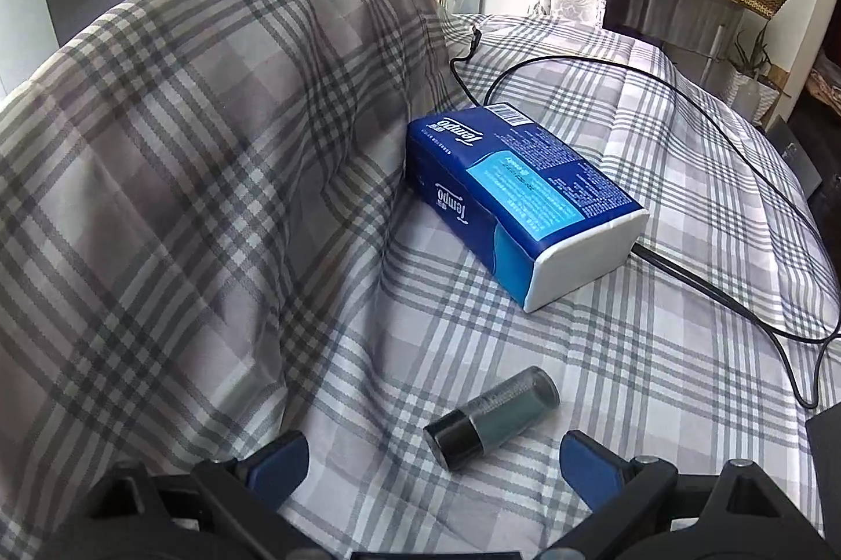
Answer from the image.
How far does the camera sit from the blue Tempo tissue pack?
9.5 inches
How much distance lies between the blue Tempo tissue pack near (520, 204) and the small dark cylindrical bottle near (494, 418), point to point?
4.8 inches
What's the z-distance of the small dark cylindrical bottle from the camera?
8.2 inches
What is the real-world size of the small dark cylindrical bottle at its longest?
2.8 inches
